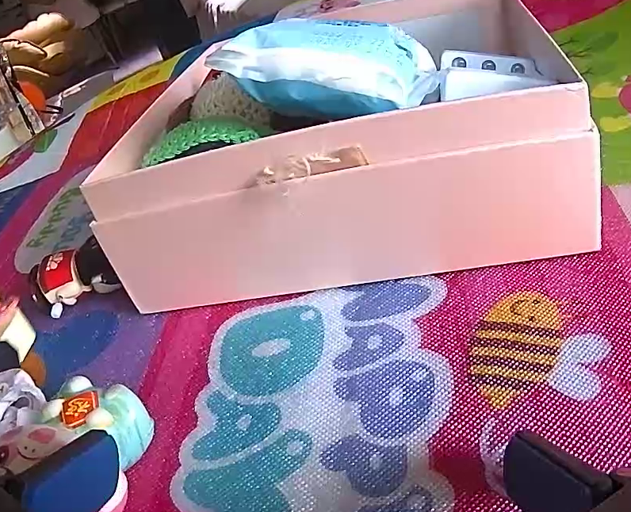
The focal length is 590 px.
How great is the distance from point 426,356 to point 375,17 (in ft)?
0.786

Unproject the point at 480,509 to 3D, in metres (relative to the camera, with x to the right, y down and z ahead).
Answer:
(0.044, 0.066, 0.140)

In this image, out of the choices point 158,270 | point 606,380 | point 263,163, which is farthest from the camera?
point 158,270

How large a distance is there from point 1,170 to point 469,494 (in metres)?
0.565

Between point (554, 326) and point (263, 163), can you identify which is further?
point (263, 163)

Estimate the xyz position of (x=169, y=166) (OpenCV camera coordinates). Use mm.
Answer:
(-54, -34, 212)

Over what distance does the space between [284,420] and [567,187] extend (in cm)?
12.5

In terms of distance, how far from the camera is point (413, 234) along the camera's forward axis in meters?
0.213

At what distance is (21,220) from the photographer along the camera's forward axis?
16.16 inches

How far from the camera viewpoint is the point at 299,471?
168 mm

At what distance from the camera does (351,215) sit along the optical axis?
0.212 metres

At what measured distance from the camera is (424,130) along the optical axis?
191 mm

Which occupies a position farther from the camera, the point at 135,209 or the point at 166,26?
the point at 166,26

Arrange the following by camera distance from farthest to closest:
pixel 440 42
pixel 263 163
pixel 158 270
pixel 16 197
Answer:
pixel 16 197, pixel 440 42, pixel 158 270, pixel 263 163

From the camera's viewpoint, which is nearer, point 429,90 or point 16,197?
point 429,90

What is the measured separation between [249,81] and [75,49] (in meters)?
2.393

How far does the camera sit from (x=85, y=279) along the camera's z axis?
27.0 centimetres

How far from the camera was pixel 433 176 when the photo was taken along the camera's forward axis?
0.199 meters

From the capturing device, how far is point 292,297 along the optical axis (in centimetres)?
23.8

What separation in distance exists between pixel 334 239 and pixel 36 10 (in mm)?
3891

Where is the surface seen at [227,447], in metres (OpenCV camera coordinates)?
(-0.029, 0.062, 0.184)

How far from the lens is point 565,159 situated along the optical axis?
18.6 cm

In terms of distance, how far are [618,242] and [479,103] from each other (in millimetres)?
81
